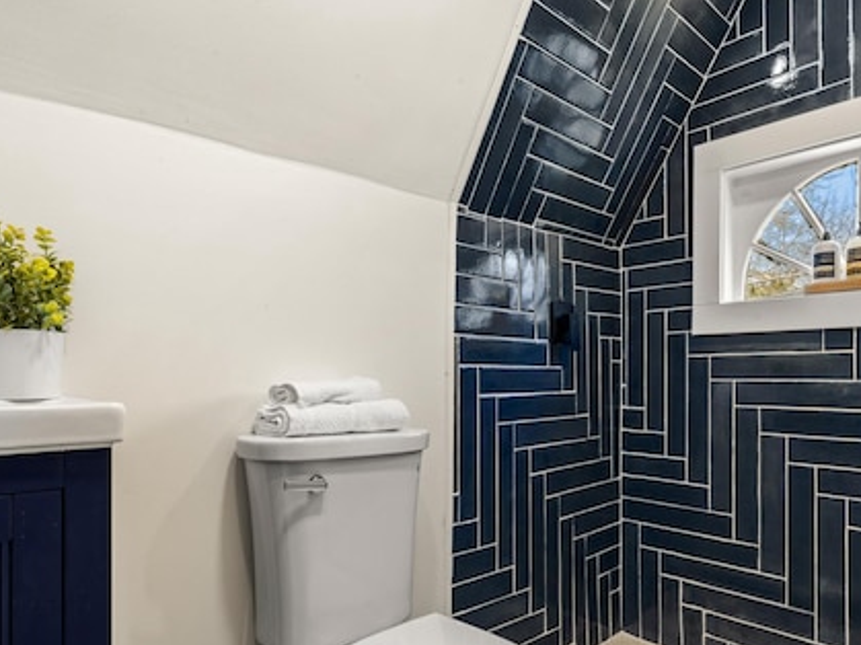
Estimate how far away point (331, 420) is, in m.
1.242
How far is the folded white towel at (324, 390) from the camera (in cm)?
128.8
